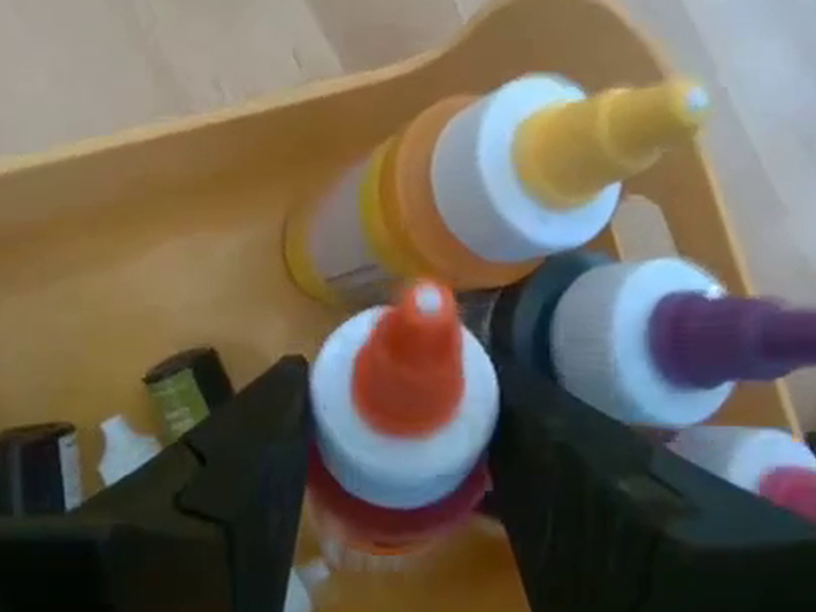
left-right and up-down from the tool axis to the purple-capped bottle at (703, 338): 40 mm to the right; 18 mm up
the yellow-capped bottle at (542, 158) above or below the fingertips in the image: above
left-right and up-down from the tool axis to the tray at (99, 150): 52 mm to the left; 38 mm up
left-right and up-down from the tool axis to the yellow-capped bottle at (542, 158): 19 mm to the right; 40 mm up
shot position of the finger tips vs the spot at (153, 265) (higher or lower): lower
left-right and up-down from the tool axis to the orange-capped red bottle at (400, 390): 3 mm to the left; 17 mm up
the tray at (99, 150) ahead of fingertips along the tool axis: 20 mm
